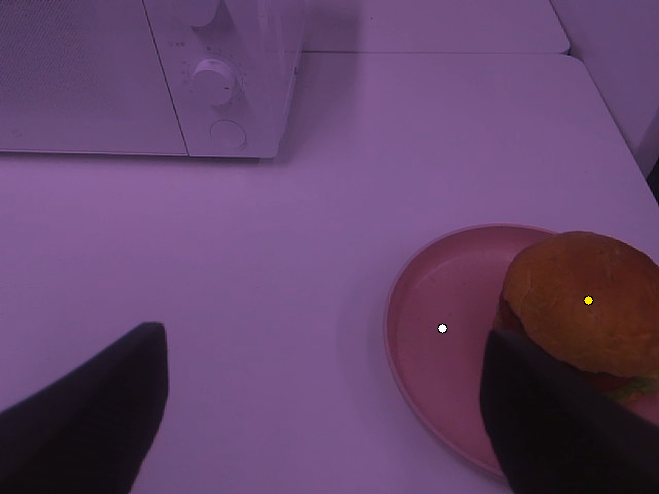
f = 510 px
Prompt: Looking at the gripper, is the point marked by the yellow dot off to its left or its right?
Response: right

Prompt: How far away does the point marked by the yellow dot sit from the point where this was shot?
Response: 28.0 cm

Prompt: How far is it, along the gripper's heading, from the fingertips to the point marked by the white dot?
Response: 23.3 cm

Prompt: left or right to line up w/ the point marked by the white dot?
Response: right

